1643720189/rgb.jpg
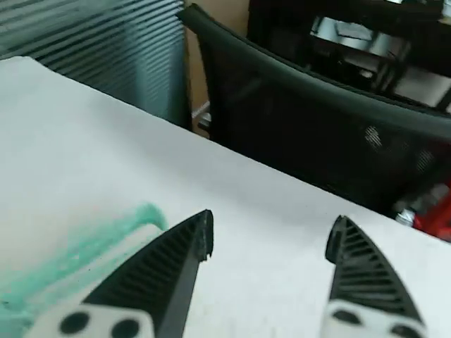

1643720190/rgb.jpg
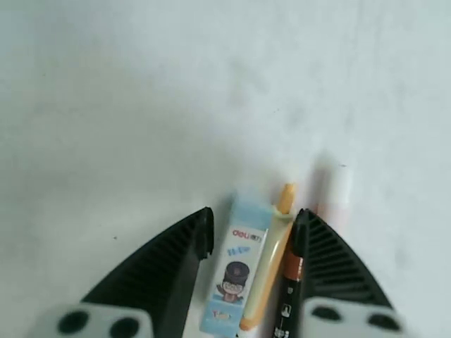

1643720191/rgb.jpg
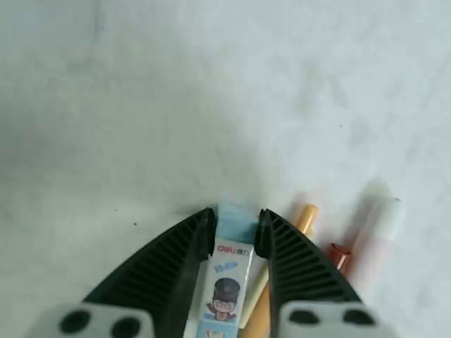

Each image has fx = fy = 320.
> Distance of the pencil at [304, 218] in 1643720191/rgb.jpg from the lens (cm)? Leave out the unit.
13.3
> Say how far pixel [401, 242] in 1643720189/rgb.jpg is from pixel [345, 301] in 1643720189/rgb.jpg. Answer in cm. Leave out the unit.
44.3
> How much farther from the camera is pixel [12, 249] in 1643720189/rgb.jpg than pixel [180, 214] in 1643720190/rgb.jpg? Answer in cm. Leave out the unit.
23.8
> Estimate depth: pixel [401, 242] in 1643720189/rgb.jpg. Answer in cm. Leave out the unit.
46.3
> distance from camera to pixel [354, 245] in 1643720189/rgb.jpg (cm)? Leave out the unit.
10.9
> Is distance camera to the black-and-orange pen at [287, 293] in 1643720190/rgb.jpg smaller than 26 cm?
Yes.
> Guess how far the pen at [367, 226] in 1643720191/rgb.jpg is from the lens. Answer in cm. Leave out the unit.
13.8
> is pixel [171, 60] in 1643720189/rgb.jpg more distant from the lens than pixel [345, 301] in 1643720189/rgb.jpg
Yes.
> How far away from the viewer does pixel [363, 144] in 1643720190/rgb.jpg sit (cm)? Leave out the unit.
14.2
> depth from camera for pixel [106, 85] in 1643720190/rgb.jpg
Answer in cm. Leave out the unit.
13.5
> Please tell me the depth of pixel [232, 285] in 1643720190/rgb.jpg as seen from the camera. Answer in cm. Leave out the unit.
13.9
